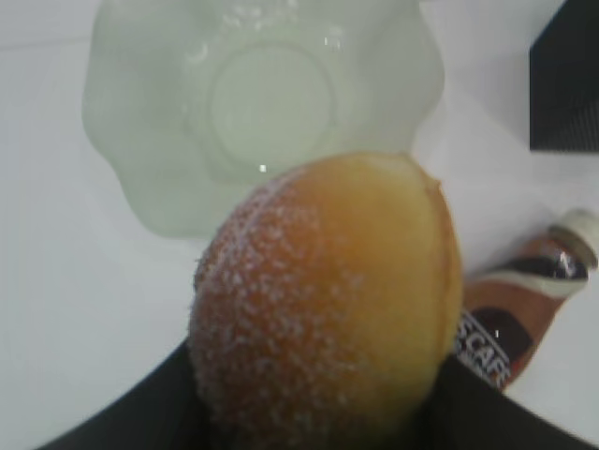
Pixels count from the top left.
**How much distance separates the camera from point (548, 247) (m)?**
0.264m.

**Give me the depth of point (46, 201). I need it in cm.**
33.6cm.

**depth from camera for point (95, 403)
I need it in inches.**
12.2in.

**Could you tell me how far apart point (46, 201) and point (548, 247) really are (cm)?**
33.4cm.

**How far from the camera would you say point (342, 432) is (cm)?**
7.1cm.

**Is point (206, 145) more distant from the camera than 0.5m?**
No.

